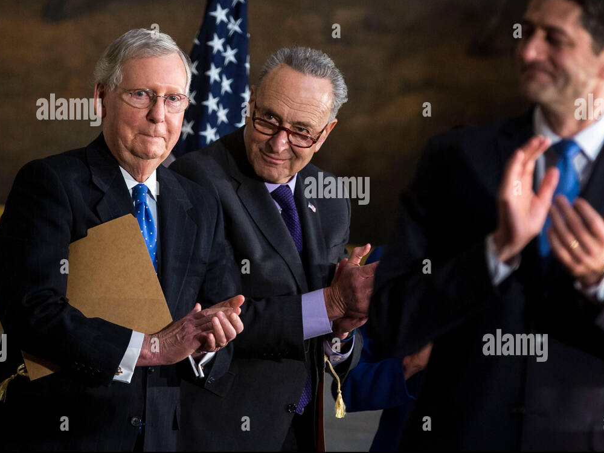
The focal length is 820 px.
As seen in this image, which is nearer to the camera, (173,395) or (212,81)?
(173,395)

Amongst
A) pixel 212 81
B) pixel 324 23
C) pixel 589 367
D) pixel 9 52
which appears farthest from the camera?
pixel 9 52

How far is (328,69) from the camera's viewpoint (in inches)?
108

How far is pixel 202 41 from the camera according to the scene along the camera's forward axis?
4.05 metres

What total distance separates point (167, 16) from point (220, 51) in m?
1.81

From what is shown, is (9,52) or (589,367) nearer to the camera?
(589,367)

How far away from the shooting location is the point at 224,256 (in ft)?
8.61

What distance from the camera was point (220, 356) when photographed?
2591mm

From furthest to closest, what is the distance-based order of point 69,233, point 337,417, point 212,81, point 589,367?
point 212,81 > point 337,417 > point 69,233 > point 589,367

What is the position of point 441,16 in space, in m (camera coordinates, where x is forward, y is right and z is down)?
(4.18, 0.72, -1.09)

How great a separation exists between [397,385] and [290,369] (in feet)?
1.21

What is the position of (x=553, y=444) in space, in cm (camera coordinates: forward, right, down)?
(188, 59, 51)

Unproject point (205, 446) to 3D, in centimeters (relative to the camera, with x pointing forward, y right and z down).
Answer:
(266, -31, 71)

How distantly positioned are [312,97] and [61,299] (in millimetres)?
1017

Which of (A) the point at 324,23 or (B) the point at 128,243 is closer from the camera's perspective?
(B) the point at 128,243

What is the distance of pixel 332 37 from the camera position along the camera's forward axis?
4.80 m

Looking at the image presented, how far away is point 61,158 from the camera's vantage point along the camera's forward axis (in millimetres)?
2421

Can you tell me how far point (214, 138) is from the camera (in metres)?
3.93

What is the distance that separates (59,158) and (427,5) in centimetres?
240

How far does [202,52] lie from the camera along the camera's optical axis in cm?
403

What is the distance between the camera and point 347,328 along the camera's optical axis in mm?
2686

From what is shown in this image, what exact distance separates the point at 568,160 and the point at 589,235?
9.2 inches

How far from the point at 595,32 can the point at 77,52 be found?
183 inches
